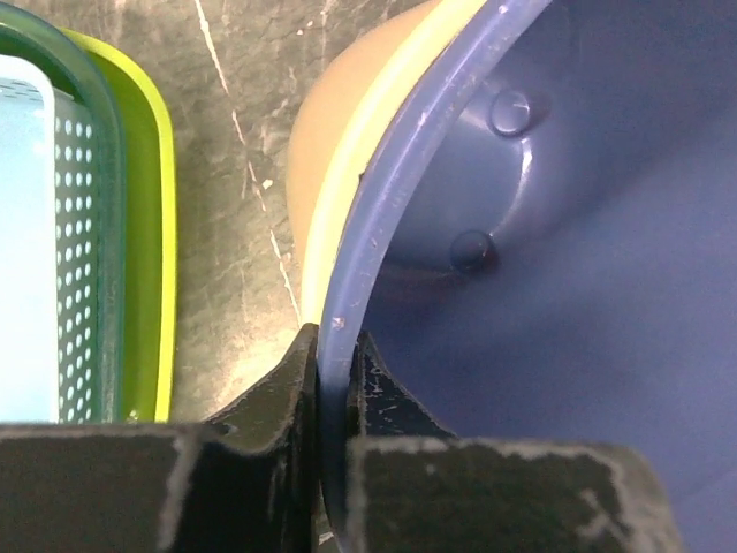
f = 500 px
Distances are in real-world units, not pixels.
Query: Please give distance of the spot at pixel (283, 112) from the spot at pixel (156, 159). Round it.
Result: Roughly 12 centimetres.
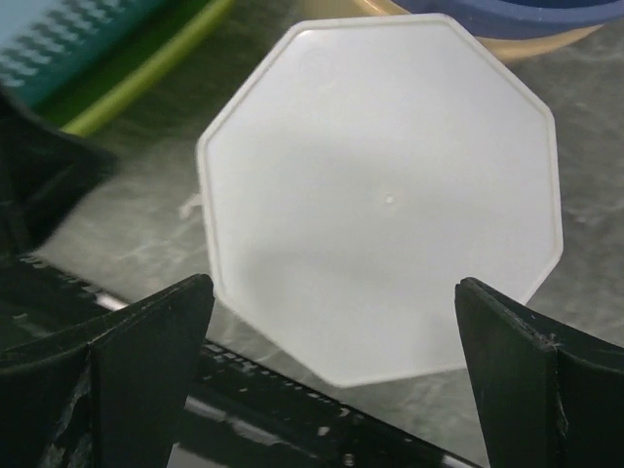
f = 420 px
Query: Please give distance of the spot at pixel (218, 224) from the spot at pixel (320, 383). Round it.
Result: Roughly 35 centimetres.
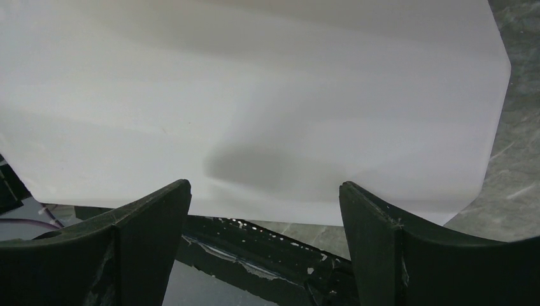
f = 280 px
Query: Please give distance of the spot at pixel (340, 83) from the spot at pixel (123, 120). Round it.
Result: Roughly 12 centimetres.
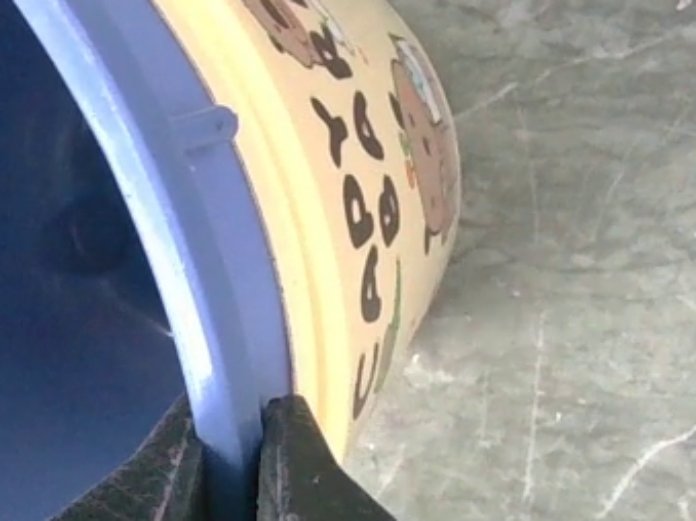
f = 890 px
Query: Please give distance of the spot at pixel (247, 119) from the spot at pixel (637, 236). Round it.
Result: Roughly 29 centimetres.
